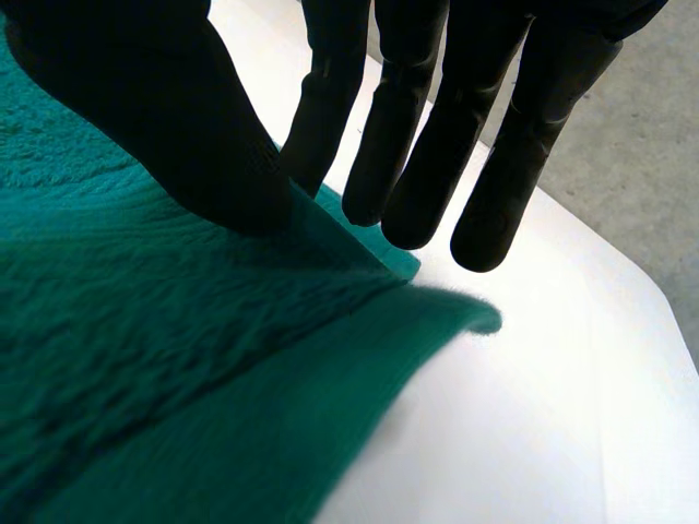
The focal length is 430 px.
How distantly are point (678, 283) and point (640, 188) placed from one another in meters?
0.134

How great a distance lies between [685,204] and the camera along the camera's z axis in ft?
1.647

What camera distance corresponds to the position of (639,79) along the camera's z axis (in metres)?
0.474

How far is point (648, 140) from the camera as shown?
493 millimetres

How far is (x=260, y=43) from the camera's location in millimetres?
372

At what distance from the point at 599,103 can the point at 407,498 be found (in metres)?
0.512

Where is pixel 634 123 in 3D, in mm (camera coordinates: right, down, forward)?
(334, -156, 493)

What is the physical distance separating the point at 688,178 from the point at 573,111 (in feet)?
0.487

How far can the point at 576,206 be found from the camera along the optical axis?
55.5cm

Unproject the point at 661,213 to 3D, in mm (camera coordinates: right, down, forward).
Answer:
(382, -55, 516)

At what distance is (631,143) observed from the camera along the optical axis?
19.75 inches

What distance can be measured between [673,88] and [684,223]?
157mm

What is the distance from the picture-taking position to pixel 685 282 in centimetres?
53.3

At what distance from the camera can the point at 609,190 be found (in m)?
0.531

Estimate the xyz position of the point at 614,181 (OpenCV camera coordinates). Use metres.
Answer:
(0.331, -0.095, 0.526)

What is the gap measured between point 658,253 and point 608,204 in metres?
0.087

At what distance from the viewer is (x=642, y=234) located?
0.534 meters

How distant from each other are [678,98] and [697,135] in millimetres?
47
